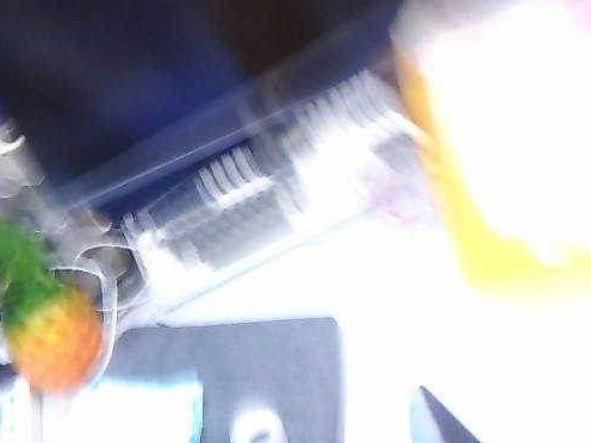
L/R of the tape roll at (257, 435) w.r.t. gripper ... Right.
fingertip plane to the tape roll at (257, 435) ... 9.1 inches.
